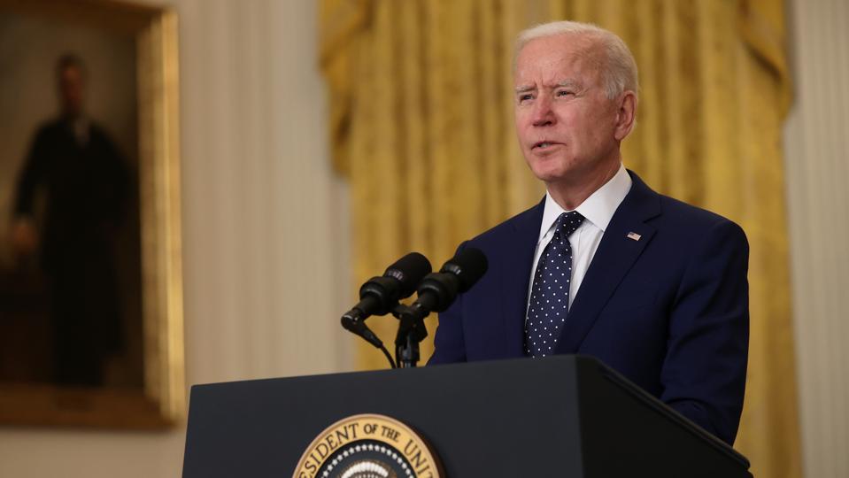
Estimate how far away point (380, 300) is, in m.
5.109
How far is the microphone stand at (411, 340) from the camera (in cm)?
496.5
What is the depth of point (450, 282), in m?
5.066
